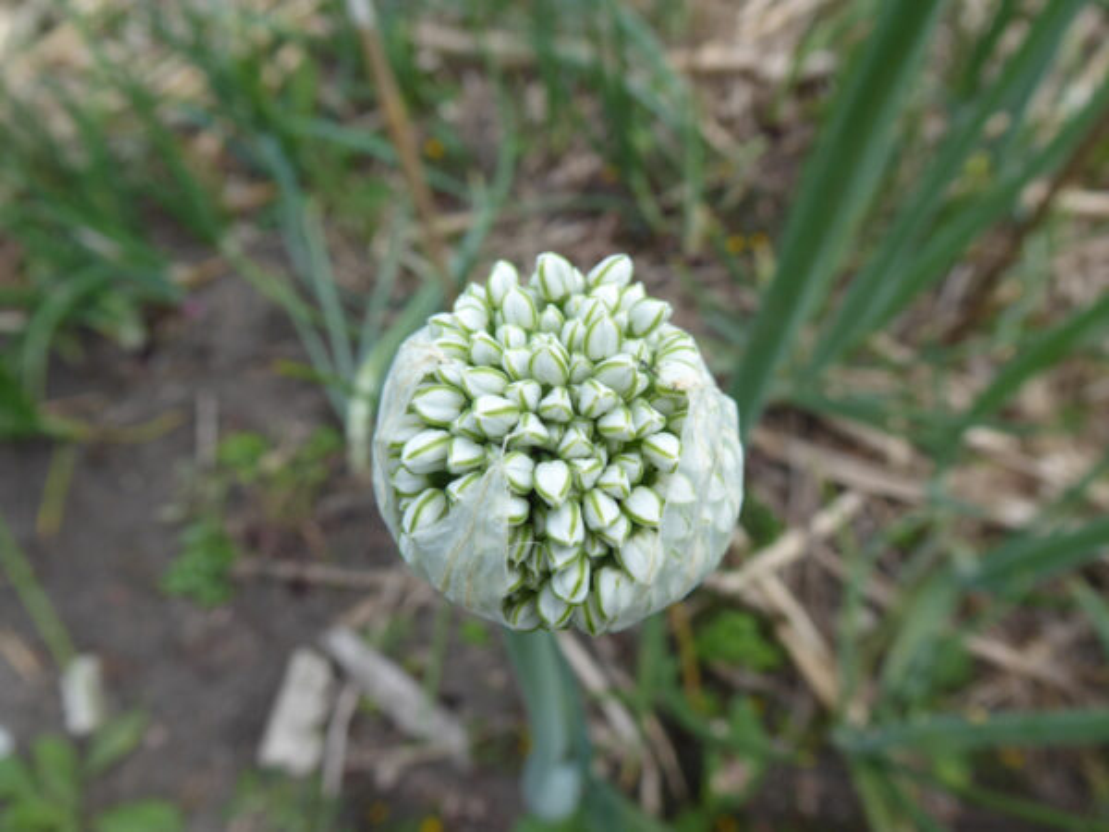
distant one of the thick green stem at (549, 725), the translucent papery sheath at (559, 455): The thick green stem.
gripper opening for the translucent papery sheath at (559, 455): 4cm.
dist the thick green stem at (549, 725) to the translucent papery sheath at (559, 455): 6cm.
